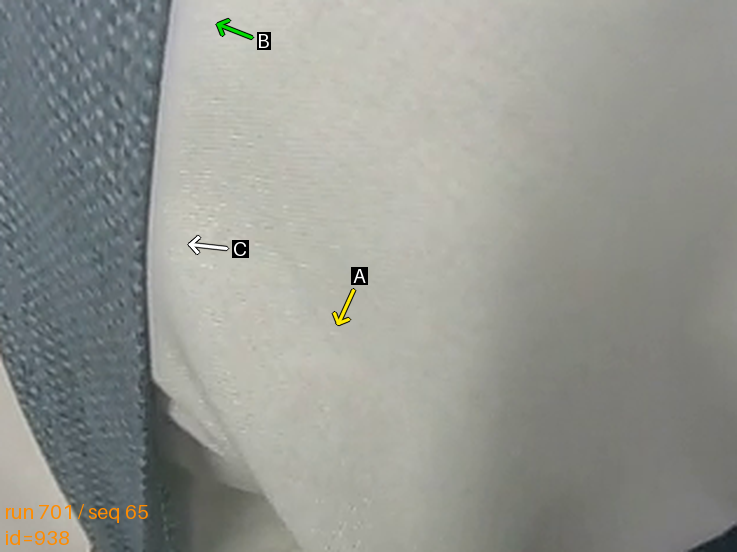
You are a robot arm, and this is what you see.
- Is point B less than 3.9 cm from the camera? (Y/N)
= N.
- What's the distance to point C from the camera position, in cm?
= 9.1
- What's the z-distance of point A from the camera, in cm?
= 8.7
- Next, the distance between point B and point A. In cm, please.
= 2.8
